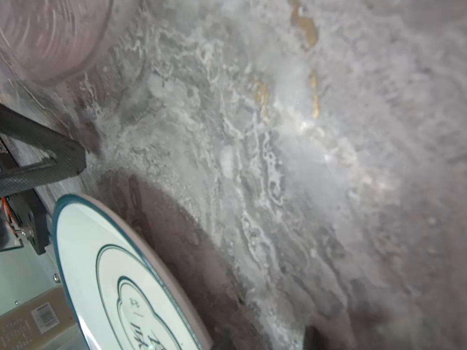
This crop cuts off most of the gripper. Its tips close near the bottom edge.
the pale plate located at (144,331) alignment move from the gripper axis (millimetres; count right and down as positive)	(-69, 65)
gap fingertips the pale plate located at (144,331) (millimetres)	110
